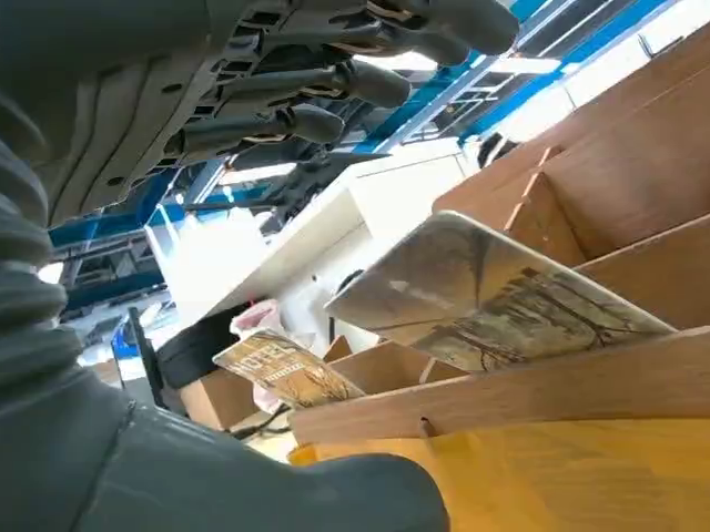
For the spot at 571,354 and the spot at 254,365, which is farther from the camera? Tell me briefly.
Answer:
The spot at 254,365 lies farther out.
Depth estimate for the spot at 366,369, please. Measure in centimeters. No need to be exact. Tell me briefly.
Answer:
Maybe 21 cm.
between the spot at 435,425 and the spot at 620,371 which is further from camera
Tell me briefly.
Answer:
Farther: the spot at 435,425
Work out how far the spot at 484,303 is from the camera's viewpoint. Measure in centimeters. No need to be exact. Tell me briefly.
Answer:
10 cm from the camera.
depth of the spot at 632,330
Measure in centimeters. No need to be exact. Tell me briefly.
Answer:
I'd estimate 9 cm.
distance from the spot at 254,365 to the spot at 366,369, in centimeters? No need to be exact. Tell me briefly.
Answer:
About 5 cm.
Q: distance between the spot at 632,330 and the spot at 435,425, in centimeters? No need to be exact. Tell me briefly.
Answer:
Roughly 7 cm in a straight line.
